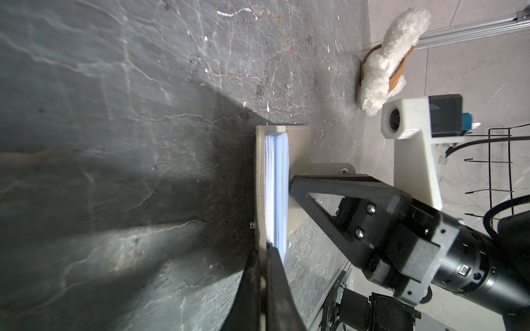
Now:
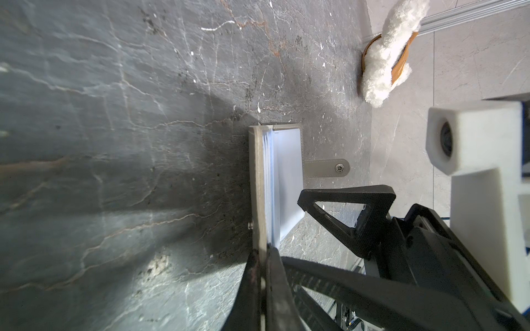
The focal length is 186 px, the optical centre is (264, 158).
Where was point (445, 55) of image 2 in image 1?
[437, 71]
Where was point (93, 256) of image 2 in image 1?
[77, 272]
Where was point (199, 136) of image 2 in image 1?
[207, 133]
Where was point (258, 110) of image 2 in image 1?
[267, 109]
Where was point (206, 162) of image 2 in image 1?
[212, 163]
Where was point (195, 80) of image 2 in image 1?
[206, 70]
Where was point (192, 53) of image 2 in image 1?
[206, 38]
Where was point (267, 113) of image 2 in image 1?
[275, 113]
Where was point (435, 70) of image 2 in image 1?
[426, 85]
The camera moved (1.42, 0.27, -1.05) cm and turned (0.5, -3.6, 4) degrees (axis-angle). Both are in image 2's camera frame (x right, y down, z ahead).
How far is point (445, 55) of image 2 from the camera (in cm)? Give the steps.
Same point in image 1: (437, 71)
Lens distortion: small, but non-square pixels can throw off triangulation
Depth ≈ 62.6 cm
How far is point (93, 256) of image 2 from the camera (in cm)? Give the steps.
Same point in image 1: (77, 272)
Lens distortion: small, but non-square pixels can throw off triangulation
Depth ≈ 7.5 cm
